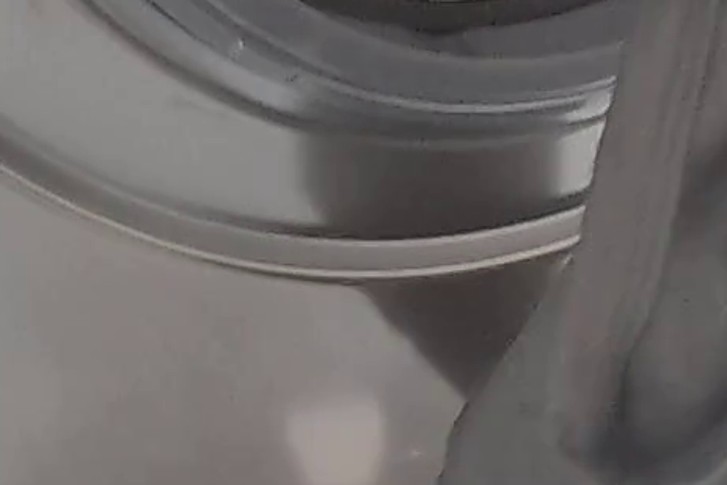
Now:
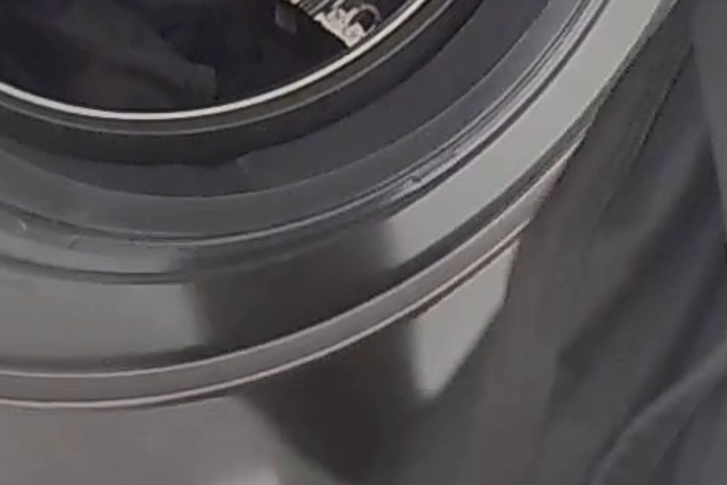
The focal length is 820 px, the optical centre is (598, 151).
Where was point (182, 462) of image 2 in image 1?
[325, 359]
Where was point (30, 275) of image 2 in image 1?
[229, 106]
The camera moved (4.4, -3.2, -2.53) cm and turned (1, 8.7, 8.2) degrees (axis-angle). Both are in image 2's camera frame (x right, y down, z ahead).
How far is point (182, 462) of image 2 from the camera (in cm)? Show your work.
Match in image 1: (325, 359)
Lens distortion: too large to triangulate
Depth ≈ 31.3 cm
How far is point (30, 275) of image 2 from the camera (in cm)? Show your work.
Match in image 1: (229, 106)
Lens distortion: too large to triangulate
Depth ≈ 23.6 cm
